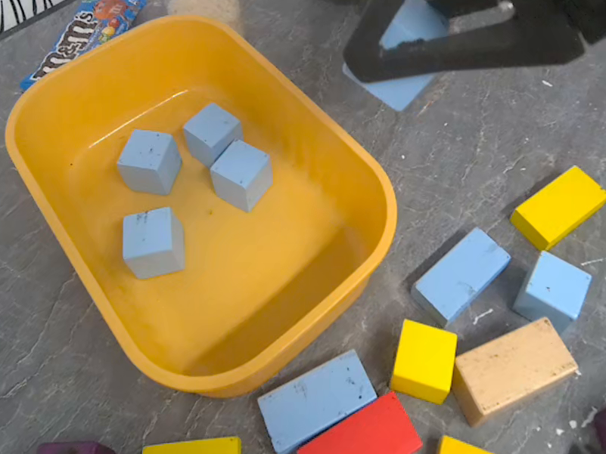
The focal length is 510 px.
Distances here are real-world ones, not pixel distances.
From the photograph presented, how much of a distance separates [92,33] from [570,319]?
16.88 inches

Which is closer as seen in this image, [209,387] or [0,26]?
[209,387]

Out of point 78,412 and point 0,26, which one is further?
point 0,26

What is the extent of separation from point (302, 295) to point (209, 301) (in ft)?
0.192

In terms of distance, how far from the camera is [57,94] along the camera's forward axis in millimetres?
352

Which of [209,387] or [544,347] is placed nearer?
[209,387]

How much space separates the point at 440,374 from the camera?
27.4 cm

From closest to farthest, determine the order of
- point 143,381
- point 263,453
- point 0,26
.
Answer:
point 263,453, point 143,381, point 0,26

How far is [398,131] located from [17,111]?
0.872 ft

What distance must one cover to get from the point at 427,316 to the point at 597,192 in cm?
14.4

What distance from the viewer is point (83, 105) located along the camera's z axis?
0.370 m

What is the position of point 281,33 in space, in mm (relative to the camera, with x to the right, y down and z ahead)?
(-19, -167, 452)

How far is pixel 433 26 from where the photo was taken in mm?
185

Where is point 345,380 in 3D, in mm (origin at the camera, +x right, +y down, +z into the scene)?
(24, 78, 290)

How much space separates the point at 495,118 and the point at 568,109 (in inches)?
2.34

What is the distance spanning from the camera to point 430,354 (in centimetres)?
27.9

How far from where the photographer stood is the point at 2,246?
1.185 feet

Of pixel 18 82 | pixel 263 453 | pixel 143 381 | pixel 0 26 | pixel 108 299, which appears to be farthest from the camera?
pixel 0 26

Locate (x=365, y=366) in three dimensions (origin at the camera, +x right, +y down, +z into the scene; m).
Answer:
(0.037, 0.076, 0.308)

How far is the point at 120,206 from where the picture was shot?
0.367 m

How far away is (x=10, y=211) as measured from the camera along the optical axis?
37.4 centimetres

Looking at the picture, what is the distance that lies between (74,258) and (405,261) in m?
0.198

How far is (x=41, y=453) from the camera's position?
0.884 feet
